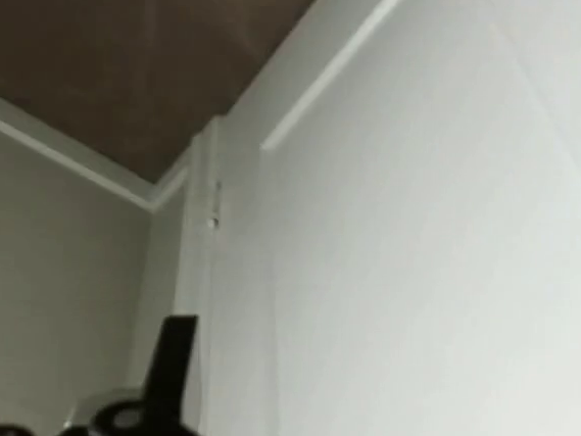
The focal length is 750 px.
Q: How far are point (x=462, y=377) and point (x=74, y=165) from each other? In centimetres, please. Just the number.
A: 112.2
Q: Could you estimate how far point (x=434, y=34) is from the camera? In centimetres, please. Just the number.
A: 101.3
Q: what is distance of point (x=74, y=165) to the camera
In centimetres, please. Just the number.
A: 156.2
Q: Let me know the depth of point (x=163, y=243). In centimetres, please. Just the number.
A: 147.5
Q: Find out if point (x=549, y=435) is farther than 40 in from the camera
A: No
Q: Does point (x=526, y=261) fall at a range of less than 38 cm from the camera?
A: No
